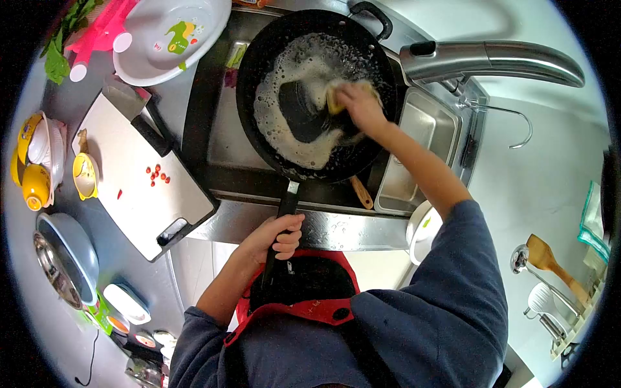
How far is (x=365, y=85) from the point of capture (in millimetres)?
414

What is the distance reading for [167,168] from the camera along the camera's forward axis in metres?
0.303

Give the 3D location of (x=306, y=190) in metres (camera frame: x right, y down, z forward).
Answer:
(-0.009, -0.009, 0.382)

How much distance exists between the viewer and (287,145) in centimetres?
40.8

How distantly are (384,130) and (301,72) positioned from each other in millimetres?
217

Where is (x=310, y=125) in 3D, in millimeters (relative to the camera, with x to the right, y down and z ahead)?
(-1, -156, 429)

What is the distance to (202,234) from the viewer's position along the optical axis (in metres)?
0.467

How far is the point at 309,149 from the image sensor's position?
0.430m

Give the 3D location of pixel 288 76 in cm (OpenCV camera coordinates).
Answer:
(-4.7, -25.0, 36.5)

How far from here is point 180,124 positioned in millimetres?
301

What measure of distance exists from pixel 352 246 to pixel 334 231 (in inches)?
2.95

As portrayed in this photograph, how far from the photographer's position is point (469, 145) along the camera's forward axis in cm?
49.8

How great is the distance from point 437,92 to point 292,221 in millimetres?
540

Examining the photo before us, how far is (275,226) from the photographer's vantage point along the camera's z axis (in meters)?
0.322

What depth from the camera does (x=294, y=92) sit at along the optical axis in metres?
0.388

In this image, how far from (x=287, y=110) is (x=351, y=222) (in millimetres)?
307
